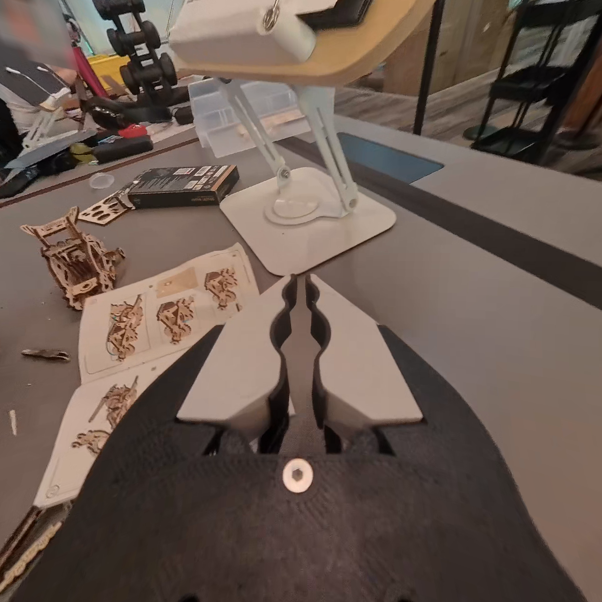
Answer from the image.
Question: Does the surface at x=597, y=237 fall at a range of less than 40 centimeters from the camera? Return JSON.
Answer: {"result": true}

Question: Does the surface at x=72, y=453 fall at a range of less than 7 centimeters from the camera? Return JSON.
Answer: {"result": false}

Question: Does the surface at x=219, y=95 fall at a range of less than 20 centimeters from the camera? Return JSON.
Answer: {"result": false}

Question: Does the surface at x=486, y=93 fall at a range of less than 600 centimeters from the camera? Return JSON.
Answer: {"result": true}

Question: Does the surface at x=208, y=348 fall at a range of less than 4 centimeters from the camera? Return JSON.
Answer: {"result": false}

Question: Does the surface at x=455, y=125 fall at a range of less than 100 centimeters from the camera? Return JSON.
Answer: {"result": false}

